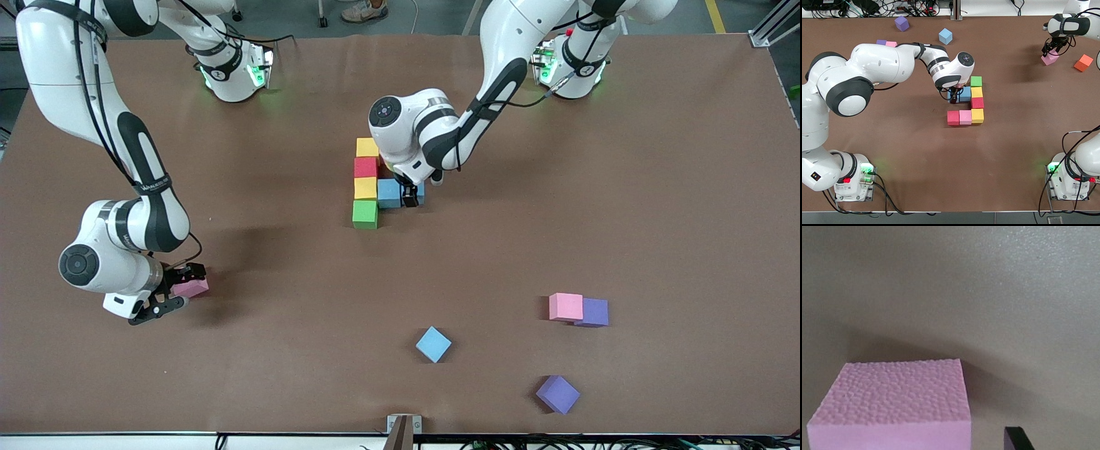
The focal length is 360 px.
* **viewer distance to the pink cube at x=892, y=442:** 11.6cm.
